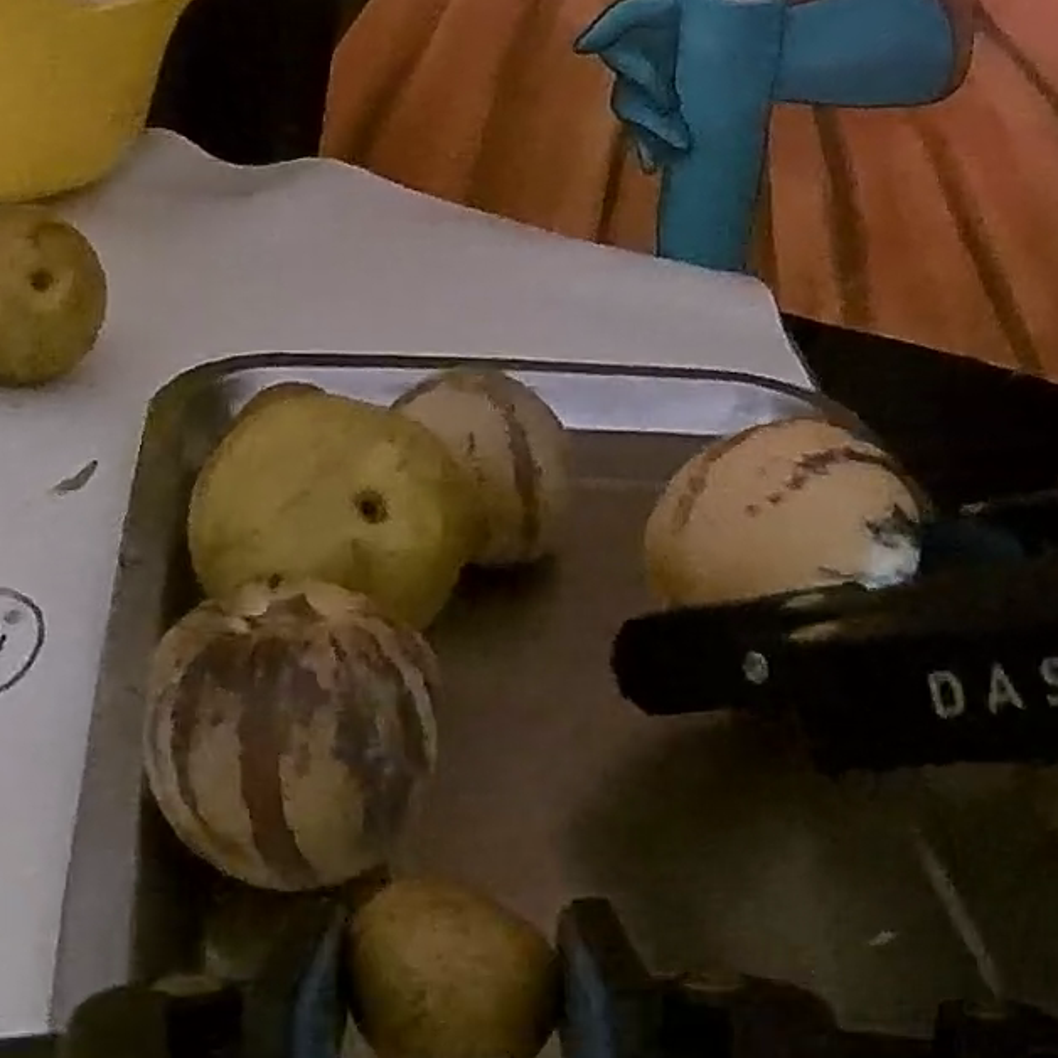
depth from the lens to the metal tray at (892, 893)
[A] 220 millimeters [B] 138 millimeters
A
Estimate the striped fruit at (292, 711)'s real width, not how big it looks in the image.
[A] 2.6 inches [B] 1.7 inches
B
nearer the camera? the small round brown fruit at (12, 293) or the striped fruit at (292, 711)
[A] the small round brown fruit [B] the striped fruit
B
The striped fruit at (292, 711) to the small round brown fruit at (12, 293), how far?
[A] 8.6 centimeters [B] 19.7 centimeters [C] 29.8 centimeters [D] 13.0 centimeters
B
